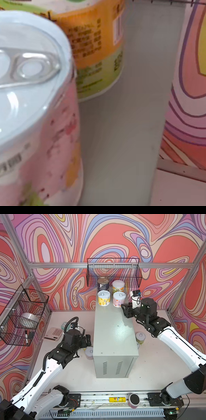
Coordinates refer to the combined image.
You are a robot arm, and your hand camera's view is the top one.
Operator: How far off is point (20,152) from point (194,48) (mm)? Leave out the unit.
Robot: 410
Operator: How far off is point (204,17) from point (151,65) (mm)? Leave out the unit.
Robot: 264
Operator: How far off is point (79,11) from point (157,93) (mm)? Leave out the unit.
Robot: 66
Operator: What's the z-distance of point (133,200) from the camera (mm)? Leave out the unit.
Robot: 128
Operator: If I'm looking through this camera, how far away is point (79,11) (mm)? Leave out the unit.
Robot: 130
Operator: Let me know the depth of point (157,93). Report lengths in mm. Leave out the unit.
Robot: 172
